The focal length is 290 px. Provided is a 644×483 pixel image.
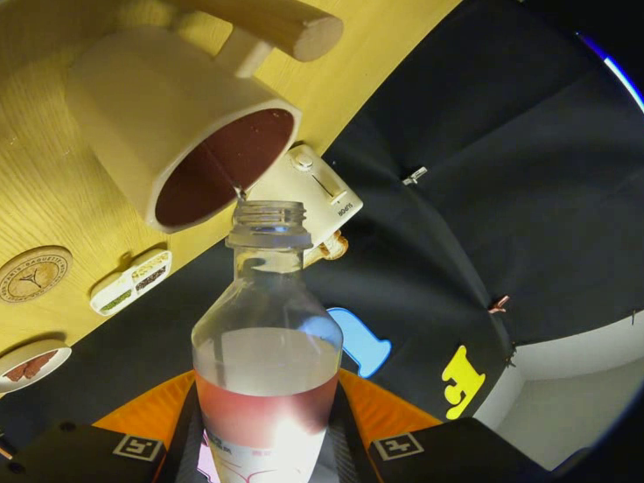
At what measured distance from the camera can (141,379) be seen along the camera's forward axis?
49.8cm

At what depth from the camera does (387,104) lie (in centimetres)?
92.6

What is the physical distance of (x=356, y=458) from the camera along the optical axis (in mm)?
65

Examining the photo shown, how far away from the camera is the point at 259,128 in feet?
0.419

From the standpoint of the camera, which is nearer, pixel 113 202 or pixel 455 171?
pixel 113 202

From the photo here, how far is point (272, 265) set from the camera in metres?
0.100

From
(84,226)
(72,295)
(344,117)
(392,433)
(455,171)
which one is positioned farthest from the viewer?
(455,171)

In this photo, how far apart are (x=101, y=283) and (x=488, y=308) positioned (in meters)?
1.422

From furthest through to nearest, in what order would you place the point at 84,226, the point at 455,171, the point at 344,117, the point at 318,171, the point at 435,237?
the point at 435,237, the point at 455,171, the point at 344,117, the point at 318,171, the point at 84,226

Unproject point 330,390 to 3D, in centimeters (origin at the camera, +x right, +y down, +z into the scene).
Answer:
(0.6, 6.8, 10.0)

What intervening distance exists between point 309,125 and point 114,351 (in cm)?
69.9

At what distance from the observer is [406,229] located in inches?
42.09

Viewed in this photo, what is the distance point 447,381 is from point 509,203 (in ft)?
2.672

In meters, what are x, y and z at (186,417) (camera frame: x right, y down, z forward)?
(-0.048, 0.077, 0.080)

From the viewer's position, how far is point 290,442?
3.51 inches

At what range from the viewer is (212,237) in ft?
1.869

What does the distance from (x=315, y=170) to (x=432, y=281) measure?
78.3 centimetres

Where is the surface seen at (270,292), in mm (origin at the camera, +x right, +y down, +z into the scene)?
(-18, 21, 99)

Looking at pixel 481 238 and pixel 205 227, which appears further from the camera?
pixel 481 238

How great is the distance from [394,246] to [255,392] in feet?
3.174

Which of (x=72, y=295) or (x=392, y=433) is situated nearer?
(x=392, y=433)

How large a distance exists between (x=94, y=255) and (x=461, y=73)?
1120 mm

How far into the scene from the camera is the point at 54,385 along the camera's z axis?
0.370m
